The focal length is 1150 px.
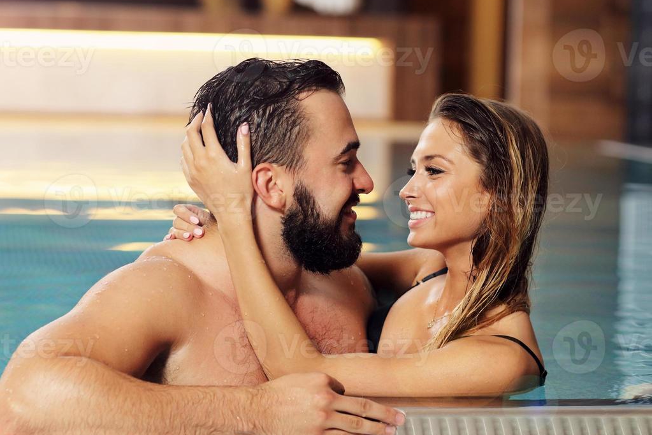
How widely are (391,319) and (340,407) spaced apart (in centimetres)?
67

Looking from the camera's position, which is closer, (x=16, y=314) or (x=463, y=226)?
(x=463, y=226)

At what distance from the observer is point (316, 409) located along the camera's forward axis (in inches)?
79.6

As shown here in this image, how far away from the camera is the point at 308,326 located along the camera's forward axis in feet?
8.12

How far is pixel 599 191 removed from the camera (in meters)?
7.41

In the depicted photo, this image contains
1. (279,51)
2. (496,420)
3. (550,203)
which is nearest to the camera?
(496,420)

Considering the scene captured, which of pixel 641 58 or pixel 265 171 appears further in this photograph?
pixel 641 58

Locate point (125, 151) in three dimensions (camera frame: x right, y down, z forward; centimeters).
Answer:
(-161, -53, 918)

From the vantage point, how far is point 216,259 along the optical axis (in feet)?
7.51

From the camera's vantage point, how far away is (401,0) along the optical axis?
15.3m

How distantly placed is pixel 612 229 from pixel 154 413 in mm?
4404

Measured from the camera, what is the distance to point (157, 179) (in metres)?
7.15

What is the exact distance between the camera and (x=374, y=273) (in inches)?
121

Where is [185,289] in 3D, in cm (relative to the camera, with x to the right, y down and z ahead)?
(-27, 14, 216)

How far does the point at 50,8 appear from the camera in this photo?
1305 centimetres

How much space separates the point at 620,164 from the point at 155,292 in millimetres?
7873

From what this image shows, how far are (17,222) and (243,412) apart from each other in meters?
3.91

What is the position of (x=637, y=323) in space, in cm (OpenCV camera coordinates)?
(106, 36, 396)

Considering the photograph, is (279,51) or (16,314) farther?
(279,51)

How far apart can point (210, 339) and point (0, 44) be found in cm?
1167

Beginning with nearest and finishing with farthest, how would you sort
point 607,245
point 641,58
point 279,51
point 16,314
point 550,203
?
point 16,314 < point 607,245 < point 550,203 < point 641,58 < point 279,51

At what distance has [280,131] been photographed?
220 cm

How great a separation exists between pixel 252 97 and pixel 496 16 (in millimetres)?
14375
